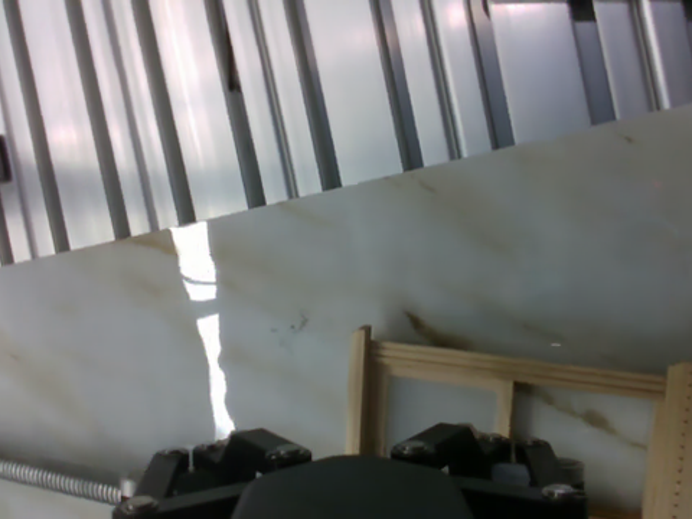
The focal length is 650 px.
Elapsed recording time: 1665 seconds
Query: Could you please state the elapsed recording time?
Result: The elapsed recording time is 1665 seconds.
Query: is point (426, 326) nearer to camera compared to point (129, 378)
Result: Yes
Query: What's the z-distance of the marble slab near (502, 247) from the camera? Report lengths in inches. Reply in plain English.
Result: Around 10.9 in.
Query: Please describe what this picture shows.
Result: The picture shows a glossy, marble-patterned surface bordered by ridged silver metal, with a light wooden frame, a ribbed tube and the black parts of a gripper along the bottom.
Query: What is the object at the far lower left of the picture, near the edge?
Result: A ribbed, silver flexible tube
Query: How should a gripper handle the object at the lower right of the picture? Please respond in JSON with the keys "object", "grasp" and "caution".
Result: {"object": "wooden frame", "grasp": "close the jaws across one of the solid bars", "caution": "lift it gently and avoid twisting the joints"}
